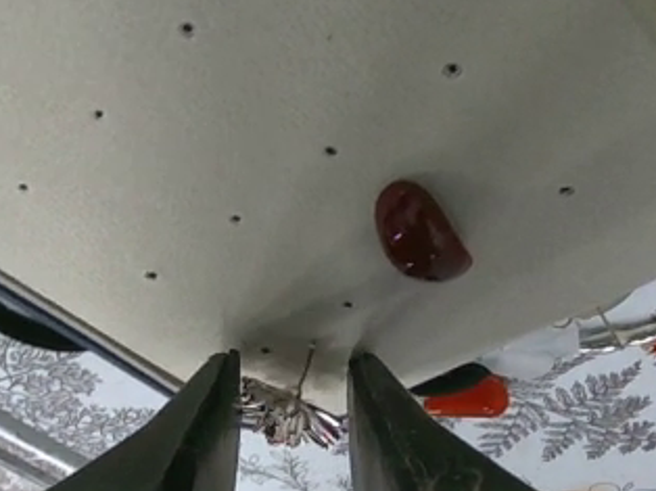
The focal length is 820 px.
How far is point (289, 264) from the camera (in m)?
0.130
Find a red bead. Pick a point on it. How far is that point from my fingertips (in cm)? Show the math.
Where the fingertips would meet: at (293, 362), depth ≈ 14.9 cm
Red bead: at (423, 245), depth ≈ 11.7 cm
Forward = object depth - fingertip depth = 11.7 - 14.9 = -3.2 cm
Right of the fingertips ≈ 1.9 cm
Down from the fingertips ≈ -2.1 cm
Straight-line distance = sqrt(forward^2 + right^2 + down^2) = sqrt((-3.2)^2 + 1.9^2 + (-2.1)^2) = 4.3 cm
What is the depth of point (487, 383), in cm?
19.6
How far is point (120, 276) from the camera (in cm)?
13.7
